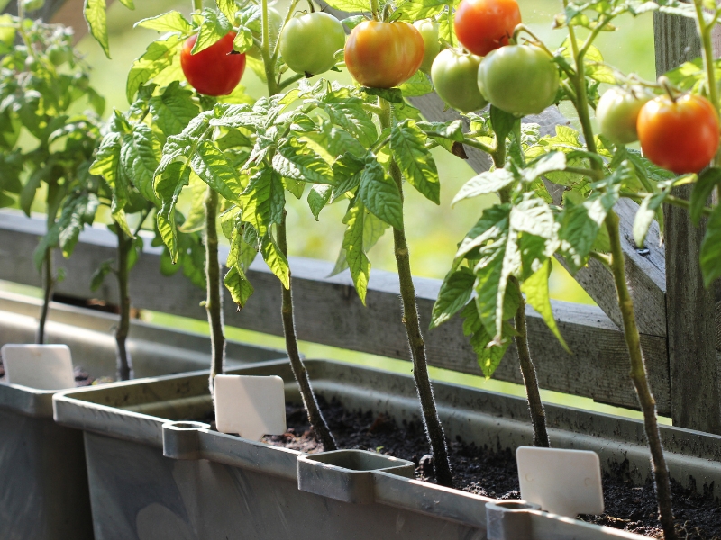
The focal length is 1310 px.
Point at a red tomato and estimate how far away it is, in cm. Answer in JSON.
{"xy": [384, 53], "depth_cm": 109.9}
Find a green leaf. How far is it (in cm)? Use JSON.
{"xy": [543, 299], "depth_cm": 97.2}
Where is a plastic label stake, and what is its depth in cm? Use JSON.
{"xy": [561, 480], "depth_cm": 107.6}
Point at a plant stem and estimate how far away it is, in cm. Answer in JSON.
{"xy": [626, 310], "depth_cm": 103.0}
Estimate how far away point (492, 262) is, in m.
0.956
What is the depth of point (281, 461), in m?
1.226
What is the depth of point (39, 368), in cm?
163.6
